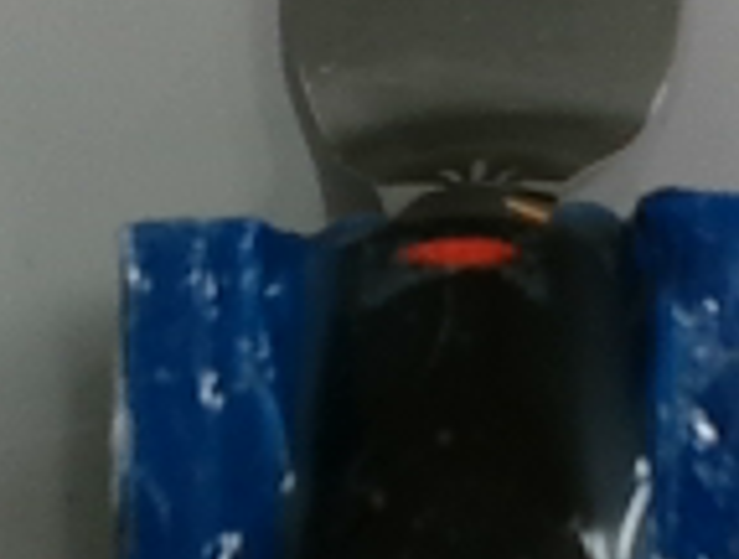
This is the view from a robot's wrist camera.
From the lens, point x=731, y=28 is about 17.0 centimetres away.
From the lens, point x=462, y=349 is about 11.4 centimetres away.
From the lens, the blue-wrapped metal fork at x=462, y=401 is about 11.1 centimetres away.
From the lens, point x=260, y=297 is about 11.5 centimetres away.
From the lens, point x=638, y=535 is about 10.7 centimetres away.
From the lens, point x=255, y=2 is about 17.7 centimetres away.
